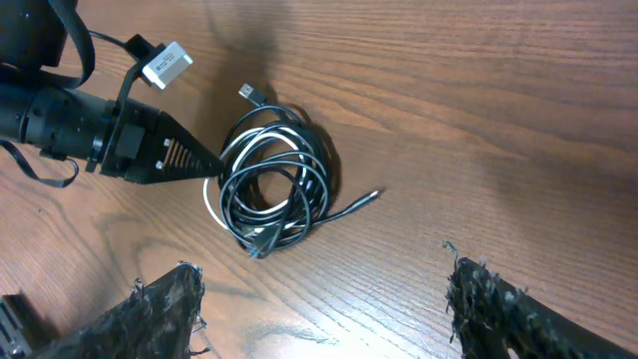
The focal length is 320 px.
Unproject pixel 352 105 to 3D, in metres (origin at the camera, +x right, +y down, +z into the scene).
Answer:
(0.035, -0.070, 0.310)

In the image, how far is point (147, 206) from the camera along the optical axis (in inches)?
16.51

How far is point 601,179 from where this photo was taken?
20.6 centimetres

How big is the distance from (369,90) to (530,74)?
12.9cm

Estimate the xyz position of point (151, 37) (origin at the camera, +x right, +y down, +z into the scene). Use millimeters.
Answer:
(-273, -232, 530)

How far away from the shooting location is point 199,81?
435mm

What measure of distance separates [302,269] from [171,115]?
0.971 feet

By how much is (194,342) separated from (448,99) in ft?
1.096

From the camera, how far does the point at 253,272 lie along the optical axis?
31.4 cm

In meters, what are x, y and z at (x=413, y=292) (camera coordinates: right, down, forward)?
(0.073, 0.086, 0.242)

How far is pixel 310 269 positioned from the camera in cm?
28.7

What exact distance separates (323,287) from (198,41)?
385 millimetres

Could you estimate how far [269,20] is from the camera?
400 mm

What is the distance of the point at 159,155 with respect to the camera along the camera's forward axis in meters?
0.285

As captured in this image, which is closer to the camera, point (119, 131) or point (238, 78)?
point (119, 131)

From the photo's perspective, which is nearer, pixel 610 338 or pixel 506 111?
pixel 610 338

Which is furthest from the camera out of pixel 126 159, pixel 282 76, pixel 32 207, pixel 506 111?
pixel 32 207

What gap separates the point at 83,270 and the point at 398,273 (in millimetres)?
444

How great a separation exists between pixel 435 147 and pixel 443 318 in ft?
0.425

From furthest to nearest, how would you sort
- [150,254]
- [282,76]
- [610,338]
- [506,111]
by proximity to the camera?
[150,254], [282,76], [506,111], [610,338]

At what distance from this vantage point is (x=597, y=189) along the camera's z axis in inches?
8.10

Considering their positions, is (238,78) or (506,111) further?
(238,78)

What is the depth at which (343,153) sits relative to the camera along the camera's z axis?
0.990 feet
